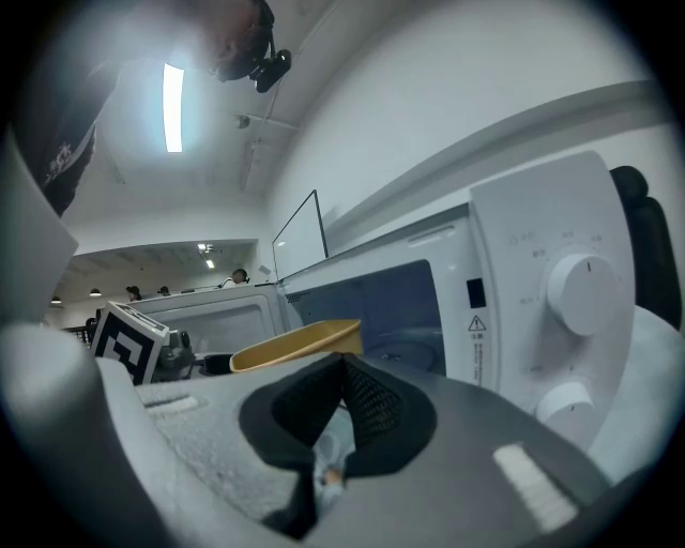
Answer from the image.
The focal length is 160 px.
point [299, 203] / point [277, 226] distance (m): 0.80
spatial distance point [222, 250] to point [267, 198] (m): 2.82
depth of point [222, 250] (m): 4.25
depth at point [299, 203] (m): 1.75
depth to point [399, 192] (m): 0.95
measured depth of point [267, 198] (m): 2.73
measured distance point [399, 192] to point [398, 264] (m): 1.01
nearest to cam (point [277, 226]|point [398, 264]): point [398, 264]
